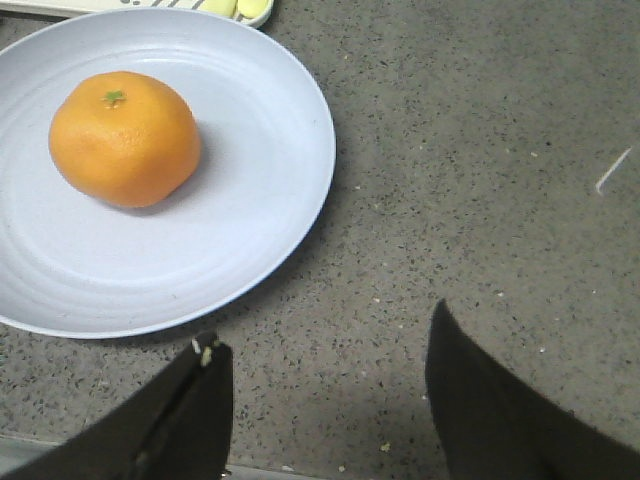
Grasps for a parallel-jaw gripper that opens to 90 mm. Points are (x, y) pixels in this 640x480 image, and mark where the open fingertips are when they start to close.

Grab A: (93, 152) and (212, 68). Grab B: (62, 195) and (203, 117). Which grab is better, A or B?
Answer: B

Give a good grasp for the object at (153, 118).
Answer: [[46, 177], [207, 121]]

